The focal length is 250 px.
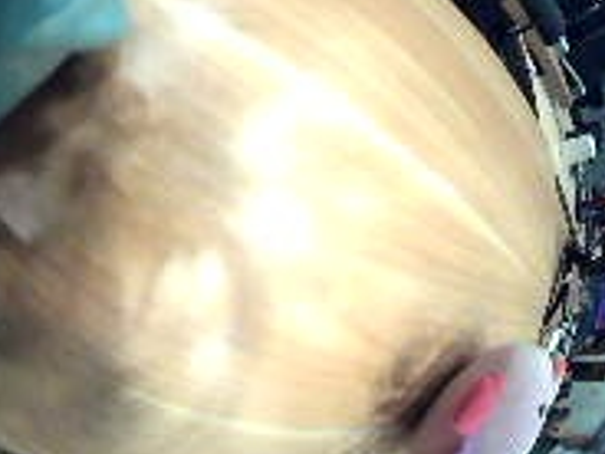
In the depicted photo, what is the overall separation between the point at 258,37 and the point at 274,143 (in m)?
0.06

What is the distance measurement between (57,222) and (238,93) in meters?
0.09

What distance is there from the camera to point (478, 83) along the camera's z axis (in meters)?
0.20

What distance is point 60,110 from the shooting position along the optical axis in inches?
2.44

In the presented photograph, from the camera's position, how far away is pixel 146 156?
0.08 m

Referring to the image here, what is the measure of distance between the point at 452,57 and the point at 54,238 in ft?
1.02

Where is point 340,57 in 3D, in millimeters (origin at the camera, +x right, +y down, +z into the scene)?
(25, -95, 121)

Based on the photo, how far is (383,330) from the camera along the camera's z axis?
0.14 m

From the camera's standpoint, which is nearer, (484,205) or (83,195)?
(83,195)

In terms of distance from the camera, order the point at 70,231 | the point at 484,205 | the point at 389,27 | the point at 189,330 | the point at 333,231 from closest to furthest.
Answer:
1. the point at 70,231
2. the point at 189,330
3. the point at 333,231
4. the point at 389,27
5. the point at 484,205

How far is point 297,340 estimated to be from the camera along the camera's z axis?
0.11 metres

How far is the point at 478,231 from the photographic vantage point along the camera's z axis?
0.600ft

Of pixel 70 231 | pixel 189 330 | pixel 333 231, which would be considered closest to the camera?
pixel 70 231

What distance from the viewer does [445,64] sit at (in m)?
0.17

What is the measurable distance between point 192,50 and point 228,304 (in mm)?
112

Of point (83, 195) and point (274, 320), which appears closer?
point (83, 195)

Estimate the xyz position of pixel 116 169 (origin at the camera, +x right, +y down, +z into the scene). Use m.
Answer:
(-0.070, -0.017, 0.076)

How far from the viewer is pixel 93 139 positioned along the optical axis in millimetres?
71

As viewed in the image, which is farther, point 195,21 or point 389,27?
point 389,27

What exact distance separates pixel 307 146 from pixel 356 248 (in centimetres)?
5.5

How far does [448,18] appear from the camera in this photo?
193 mm

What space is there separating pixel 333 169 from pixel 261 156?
1.46 inches

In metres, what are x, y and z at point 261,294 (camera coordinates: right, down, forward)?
(-0.016, 0.028, 0.105)
